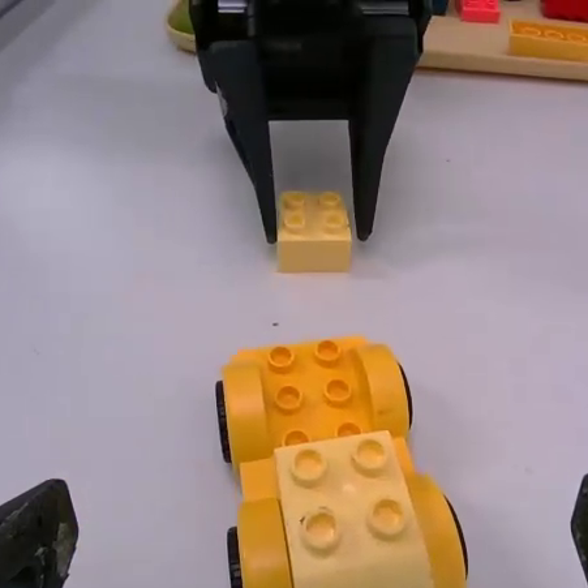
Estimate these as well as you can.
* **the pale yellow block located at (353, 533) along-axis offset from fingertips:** 16 mm
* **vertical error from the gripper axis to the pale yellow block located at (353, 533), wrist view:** Down by 25 mm
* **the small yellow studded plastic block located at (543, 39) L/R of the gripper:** Right
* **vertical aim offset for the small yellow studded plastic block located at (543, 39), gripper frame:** Up by 94 mm
